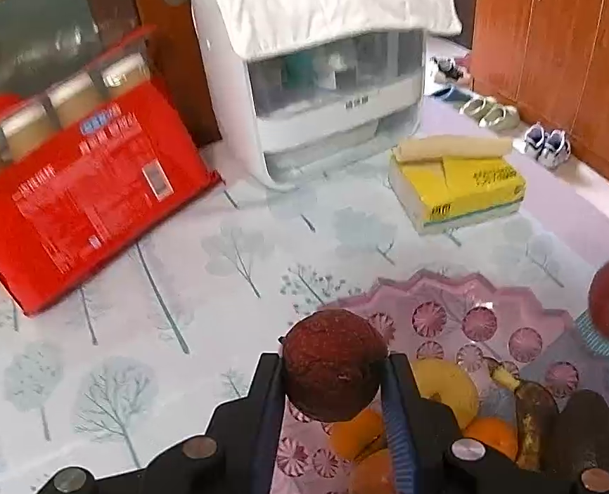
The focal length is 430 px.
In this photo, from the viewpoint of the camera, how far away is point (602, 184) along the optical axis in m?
1.55

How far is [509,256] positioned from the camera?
1.403 feet

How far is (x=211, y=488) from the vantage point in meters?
0.07

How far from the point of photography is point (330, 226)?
0.48 meters

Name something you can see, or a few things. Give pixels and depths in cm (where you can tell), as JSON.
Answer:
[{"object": "scalloped pink glass fruit bowl", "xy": [470, 325]}, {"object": "dark red bumpy lychee", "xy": [335, 374], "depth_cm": 11.2}]

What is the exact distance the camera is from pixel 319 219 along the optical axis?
1.618 feet

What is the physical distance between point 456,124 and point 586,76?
139.3cm

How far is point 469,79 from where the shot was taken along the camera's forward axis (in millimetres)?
2133

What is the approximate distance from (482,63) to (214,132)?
1895mm

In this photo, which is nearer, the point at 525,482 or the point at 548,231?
the point at 525,482

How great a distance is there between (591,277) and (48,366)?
58.9cm

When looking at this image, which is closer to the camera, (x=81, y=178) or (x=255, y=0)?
(x=255, y=0)

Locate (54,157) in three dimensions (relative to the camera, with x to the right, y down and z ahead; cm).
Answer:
(-26.2, -9.5, 39.2)

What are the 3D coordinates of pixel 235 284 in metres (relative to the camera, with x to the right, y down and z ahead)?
(-0.070, 0.038, 0.439)

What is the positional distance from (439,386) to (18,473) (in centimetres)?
38.8

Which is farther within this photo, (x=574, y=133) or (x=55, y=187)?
(x=574, y=133)

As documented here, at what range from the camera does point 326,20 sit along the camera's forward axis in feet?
1.23

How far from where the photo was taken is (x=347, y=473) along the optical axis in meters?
0.28
